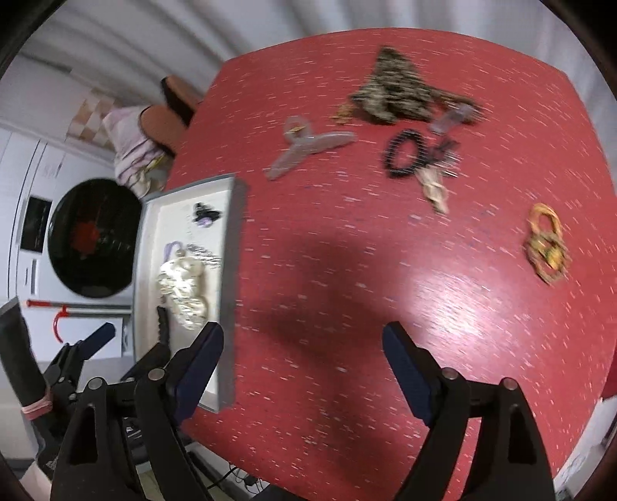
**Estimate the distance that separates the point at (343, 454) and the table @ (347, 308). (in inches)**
Approximately 6.7 inches

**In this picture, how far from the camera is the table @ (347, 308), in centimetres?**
Approximately 22.3 centimetres

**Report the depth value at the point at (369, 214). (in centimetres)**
Approximately 22.5 centimetres

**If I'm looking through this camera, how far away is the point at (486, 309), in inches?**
Approximately 6.6 inches

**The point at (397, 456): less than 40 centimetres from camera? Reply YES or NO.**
YES

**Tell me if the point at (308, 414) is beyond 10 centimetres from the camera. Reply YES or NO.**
YES

